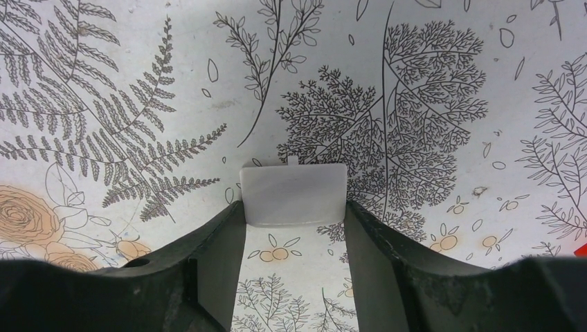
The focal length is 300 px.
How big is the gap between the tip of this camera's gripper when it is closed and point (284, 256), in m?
0.039

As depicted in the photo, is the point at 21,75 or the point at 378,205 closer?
the point at 21,75

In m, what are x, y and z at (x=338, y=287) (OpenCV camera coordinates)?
(0.027, 0.074, 0.188)

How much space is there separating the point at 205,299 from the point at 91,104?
0.303ft

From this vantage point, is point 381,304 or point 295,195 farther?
point 295,195

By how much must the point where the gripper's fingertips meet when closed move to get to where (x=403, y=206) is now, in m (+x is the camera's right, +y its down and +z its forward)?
(0.056, 0.001, 0.005)

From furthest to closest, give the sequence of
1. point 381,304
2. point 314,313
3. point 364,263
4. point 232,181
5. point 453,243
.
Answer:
point 314,313, point 453,243, point 232,181, point 364,263, point 381,304

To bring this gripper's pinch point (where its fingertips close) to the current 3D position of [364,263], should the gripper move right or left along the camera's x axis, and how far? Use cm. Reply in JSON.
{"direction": "right", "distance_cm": 2.4}

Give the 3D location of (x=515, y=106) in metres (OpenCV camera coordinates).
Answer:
(0.094, -0.027, 0.127)

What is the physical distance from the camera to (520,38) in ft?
0.368

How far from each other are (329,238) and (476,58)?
108mm

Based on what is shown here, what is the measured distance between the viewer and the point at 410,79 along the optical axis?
0.391 ft

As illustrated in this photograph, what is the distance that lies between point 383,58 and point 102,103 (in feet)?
0.370

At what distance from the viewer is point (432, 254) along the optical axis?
0.080 m

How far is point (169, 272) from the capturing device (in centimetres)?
6.3

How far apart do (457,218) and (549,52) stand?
0.086 m

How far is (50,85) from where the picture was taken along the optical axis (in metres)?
0.115

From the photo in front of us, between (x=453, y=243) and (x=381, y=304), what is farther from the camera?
(x=453, y=243)

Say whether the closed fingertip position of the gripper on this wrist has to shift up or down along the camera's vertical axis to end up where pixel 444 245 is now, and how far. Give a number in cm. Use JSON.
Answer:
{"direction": "down", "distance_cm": 2.5}

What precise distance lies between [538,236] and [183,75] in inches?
8.08

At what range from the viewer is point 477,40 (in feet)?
0.367

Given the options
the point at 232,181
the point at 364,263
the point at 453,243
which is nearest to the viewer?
the point at 364,263

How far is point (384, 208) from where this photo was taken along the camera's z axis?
15.5 centimetres

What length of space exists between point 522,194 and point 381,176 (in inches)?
3.06

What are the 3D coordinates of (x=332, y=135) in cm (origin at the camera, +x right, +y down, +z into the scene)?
(1.6, -1.5, 13.1)

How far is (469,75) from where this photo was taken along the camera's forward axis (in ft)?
0.390

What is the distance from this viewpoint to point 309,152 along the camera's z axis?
5.33 inches
